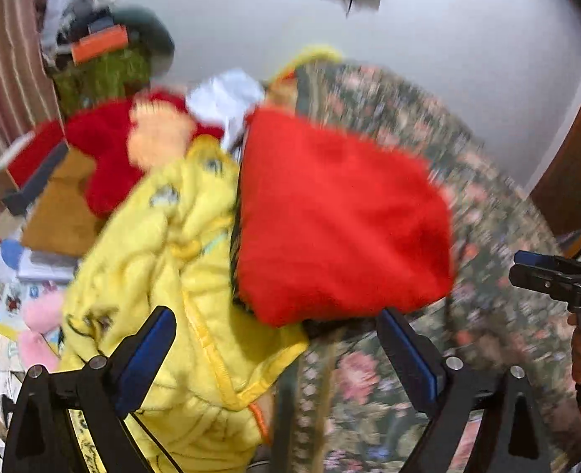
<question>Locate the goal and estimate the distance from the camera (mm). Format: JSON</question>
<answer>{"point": null, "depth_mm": null}</answer>
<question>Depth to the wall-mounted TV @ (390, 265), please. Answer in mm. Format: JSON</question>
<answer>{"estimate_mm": null}</answer>
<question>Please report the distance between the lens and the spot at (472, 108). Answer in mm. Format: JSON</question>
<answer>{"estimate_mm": 1259}</answer>
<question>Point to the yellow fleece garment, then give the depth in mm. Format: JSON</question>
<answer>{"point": [174, 287], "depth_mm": 236}</answer>
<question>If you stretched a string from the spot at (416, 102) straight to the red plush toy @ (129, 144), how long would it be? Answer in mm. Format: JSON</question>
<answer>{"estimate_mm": 704}</answer>
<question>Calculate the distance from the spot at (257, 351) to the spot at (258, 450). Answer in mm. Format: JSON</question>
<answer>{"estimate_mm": 134}</answer>
